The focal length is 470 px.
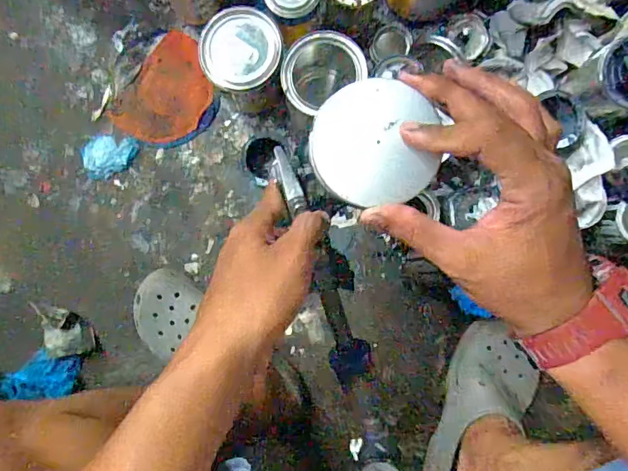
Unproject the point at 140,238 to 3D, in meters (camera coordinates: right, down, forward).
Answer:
(-0.265, 0.005, 0.704)

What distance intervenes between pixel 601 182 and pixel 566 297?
17.86 inches

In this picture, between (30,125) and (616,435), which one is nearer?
(616,435)

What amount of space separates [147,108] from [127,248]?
0.708 feet

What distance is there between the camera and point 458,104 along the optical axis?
0.279 m

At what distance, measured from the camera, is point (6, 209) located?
689 millimetres

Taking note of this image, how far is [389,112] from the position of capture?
0.935 ft

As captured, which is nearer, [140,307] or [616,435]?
[616,435]

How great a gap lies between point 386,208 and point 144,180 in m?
0.520

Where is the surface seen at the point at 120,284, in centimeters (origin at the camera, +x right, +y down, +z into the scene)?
(-29.5, 7.5, 69.8)

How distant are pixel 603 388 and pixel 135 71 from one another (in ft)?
2.257

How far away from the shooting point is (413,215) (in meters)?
0.285

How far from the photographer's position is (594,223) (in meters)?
0.652

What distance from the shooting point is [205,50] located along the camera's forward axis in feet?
1.870

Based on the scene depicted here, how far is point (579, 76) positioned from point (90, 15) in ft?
2.359

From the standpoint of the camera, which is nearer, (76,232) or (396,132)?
(396,132)

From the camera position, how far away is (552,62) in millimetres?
692

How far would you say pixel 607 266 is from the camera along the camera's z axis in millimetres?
300

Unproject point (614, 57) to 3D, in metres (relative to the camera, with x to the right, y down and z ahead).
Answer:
(0.371, -0.221, 0.612)

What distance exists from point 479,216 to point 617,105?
484 millimetres

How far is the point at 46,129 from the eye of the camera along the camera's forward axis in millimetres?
694
